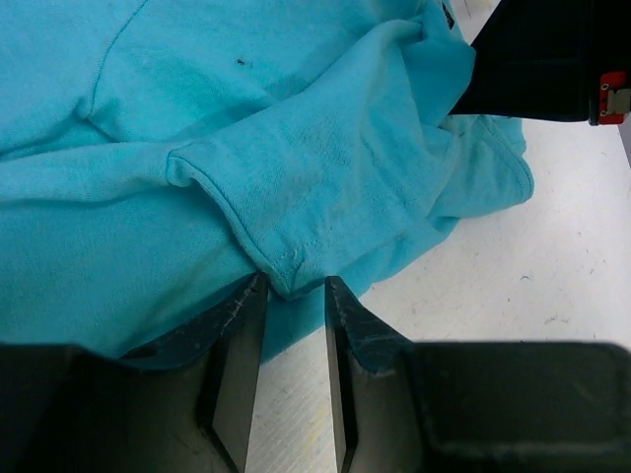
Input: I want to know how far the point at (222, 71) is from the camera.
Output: Approximately 6 inches
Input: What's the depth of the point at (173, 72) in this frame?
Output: Approximately 5 inches
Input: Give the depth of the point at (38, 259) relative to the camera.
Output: Approximately 4 inches
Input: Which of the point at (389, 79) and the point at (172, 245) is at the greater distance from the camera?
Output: The point at (389, 79)
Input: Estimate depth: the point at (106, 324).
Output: Approximately 5 inches
